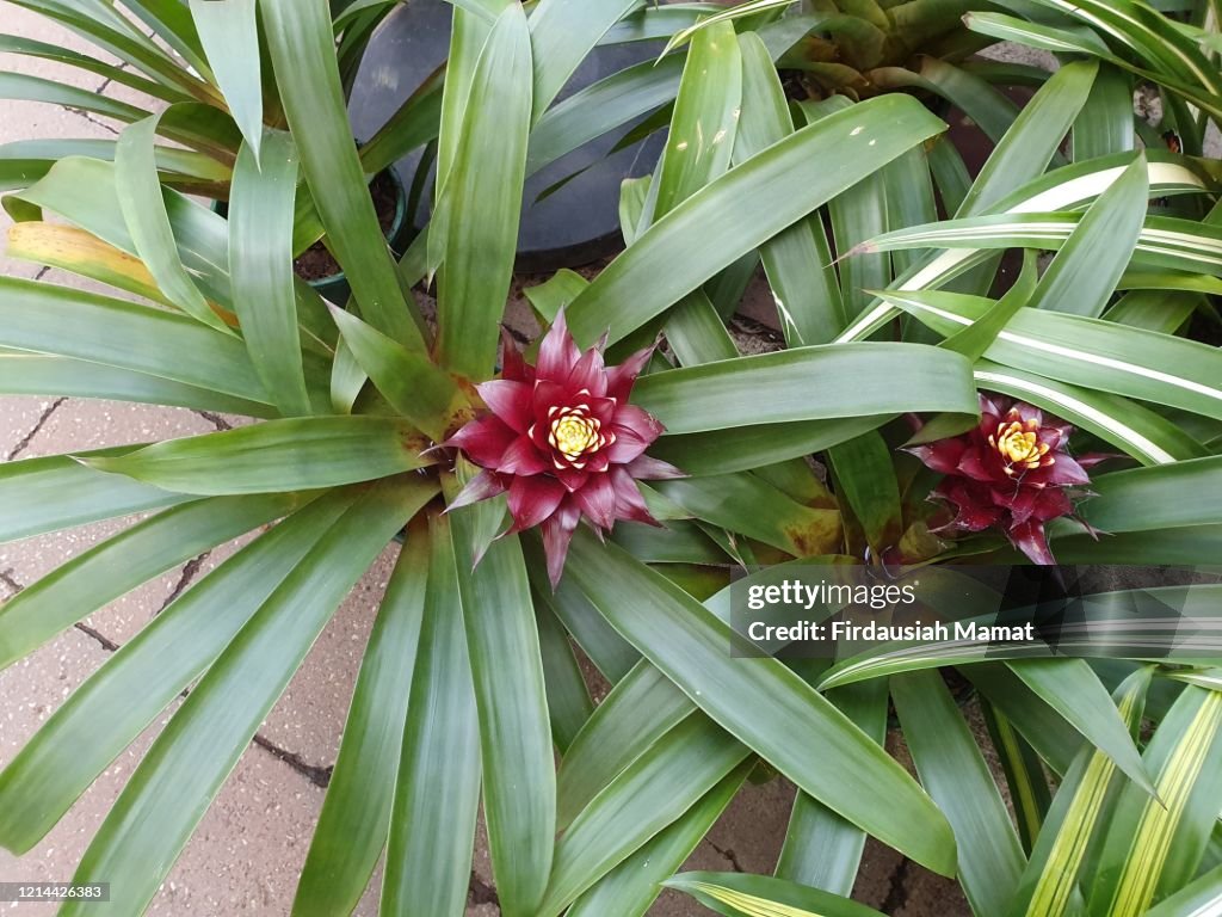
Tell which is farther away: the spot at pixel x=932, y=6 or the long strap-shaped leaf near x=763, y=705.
The spot at pixel x=932, y=6
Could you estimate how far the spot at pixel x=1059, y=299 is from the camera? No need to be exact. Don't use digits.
Sixty-three centimetres
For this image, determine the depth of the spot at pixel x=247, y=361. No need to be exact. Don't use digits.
Sixty-one centimetres
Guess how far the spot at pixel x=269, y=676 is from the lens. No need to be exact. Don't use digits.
Fifty-eight centimetres
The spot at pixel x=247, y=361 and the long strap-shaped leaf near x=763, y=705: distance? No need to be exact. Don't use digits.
Thirty-four centimetres
